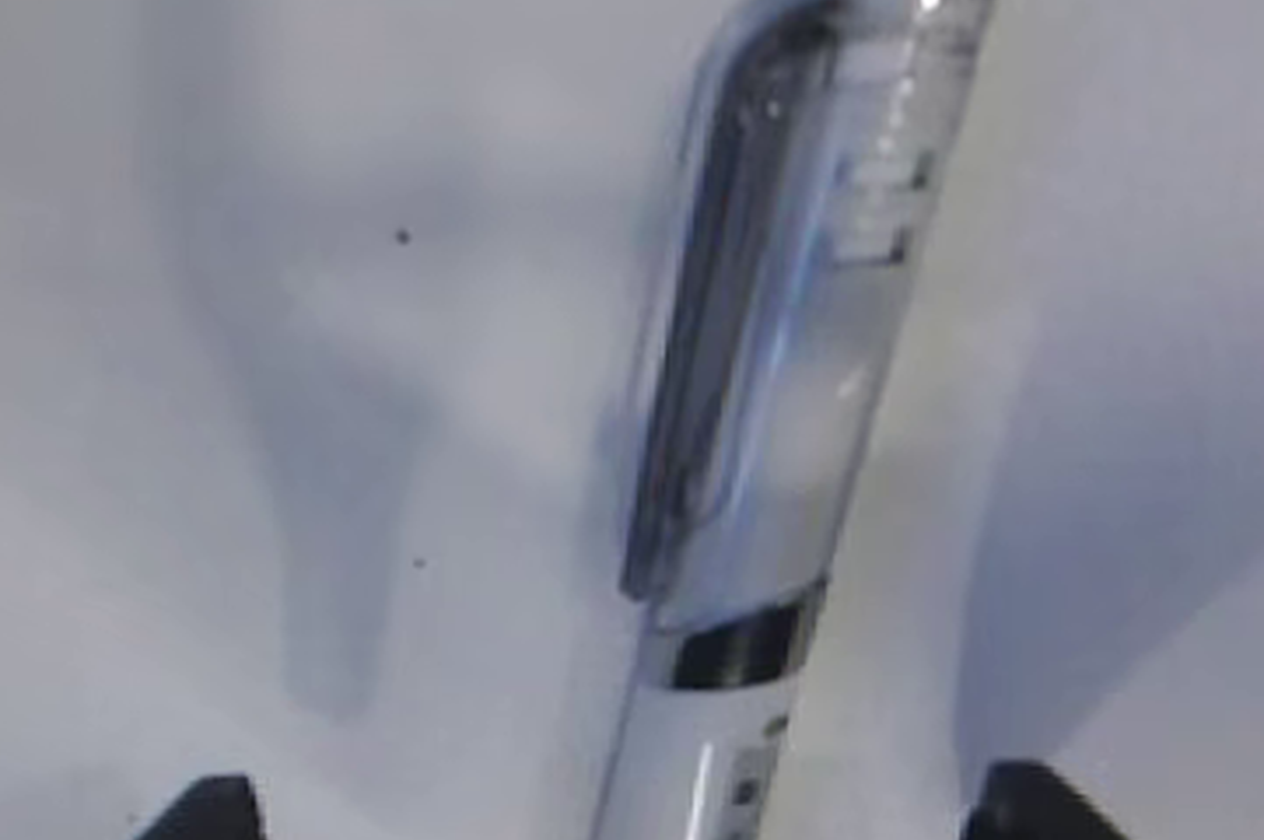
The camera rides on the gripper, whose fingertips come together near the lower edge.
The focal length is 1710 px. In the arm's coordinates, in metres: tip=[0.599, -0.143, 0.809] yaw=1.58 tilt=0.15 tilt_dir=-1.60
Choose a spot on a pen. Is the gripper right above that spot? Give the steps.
Pen: pixel (831, 96)
Spot straight below the gripper: (610, 766)
Gap right in the picture ≈ 0.013 m
Gap up in the picture ≈ 0.049 m
Picture right, in the arm's axes = (cos(yaw), sin(yaw)) = (cos(1.58), sin(1.58)) = (-0.009, 1.000)
Picture up, in the arm's axes = (-sin(yaw), cos(yaw)) = (-1.000, -0.009)
Move = gap right × picture right + gap up × picture up = 0.013 × (-0.009, 1.000) + 0.049 × (-1.000, -0.009) = (-0.049, 0.013) m
Target = tip + move = (0.599, -0.143) + (-0.049, 0.013) = (0.550, -0.130) m
Distance to move = √((-0.049)² + 0.013²) = 0.051 m
Lined up (within 0.02 m)? 0.051 ≥ 0.02, so no
